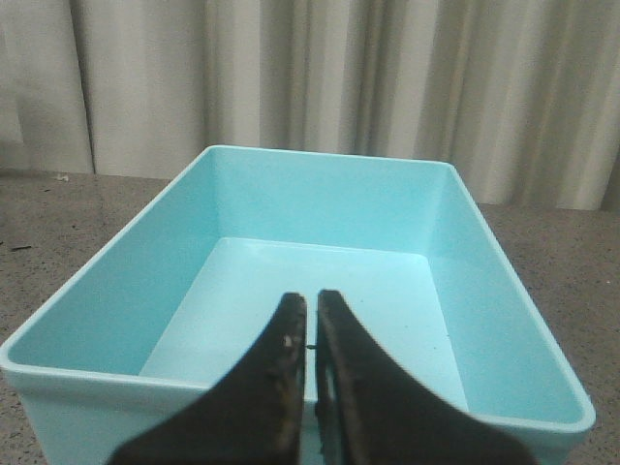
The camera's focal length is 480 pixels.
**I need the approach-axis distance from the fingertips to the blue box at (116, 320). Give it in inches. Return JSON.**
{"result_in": 5.8}

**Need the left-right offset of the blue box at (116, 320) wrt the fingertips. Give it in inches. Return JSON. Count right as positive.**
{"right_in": -4.4}

